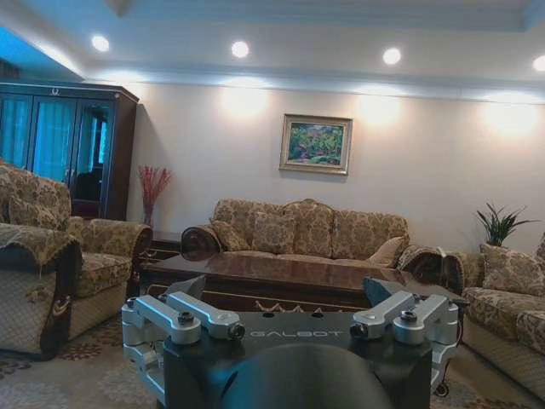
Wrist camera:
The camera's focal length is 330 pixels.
Prompt: Roughly how far is pixel column 168, row 25 from pixel column 164, row 112 in the actual scene? Reply in plain English.
Response: Roughly 3.5 feet in a straight line.

Prompt: What's the distance to pixel column 19, row 69 from the camera position? Reply in plain English.
Response: Close to 13.5 feet.

Prompt: Tell me the distance from the camera to pixel column 164, row 112. Reply in plain English.
Response: It's roughly 13.4 feet from the lens.

Prompt: For this image, determine the depth of pixel column 510, row 158. Reply in plain English.
Response: Pixel column 510, row 158 sits about 12.1 feet away.

Prompt: I'd like the distance from the camera to pixel column 68, row 146. Reply in plain English.
Response: 12.4 feet or so.

Prompt: How far away does pixel column 168, row 25 sit from the point where this was shot? Reply in plain English.
Response: Looks like 10.7 feet.

